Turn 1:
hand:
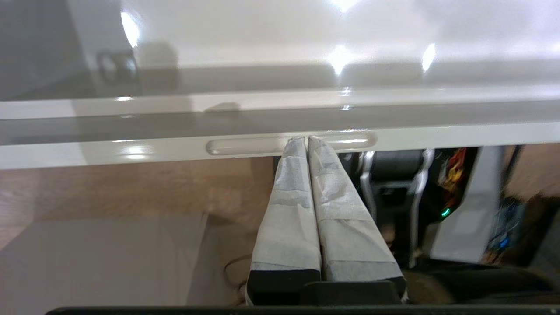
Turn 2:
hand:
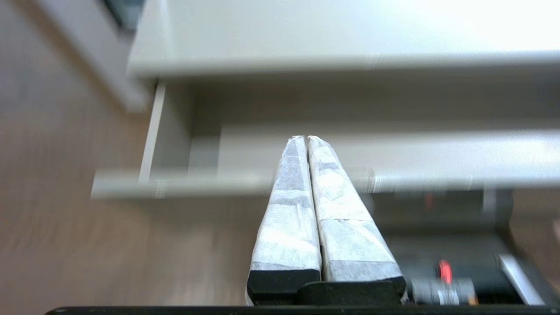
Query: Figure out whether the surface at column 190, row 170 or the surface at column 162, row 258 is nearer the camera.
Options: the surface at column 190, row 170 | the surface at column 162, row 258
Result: the surface at column 190, row 170
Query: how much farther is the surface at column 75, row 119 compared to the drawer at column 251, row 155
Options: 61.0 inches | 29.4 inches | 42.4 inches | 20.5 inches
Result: 20.5 inches
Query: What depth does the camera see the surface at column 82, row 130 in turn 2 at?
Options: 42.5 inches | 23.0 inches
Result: 42.5 inches
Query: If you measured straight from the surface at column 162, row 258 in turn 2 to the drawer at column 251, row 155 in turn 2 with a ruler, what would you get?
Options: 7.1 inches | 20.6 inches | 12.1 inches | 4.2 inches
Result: 20.6 inches
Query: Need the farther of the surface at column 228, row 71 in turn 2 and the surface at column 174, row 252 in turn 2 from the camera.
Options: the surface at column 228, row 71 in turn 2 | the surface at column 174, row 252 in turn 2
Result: the surface at column 174, row 252 in turn 2
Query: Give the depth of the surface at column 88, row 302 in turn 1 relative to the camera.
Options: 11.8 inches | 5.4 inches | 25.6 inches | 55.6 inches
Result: 25.6 inches
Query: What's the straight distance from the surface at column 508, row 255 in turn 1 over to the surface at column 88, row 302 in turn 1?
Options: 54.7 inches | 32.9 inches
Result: 54.7 inches
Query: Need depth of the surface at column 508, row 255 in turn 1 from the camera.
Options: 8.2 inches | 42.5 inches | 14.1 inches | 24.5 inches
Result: 42.5 inches
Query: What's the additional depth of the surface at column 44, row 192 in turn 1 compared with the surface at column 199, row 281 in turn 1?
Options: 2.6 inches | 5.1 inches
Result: 5.1 inches
